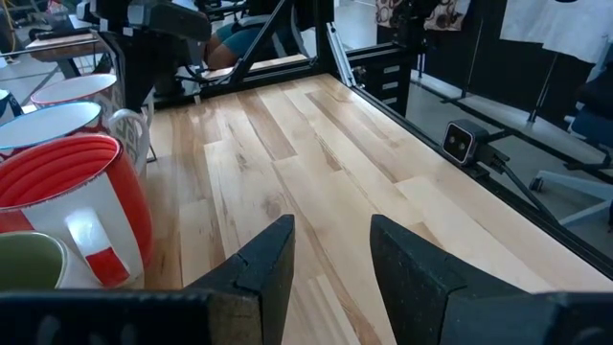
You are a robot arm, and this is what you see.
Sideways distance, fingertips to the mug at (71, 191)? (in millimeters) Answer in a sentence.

The left/right displacement of the mug at (71, 191) relative to the tool tip is 152 mm left.

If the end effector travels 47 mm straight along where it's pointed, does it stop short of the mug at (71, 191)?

yes

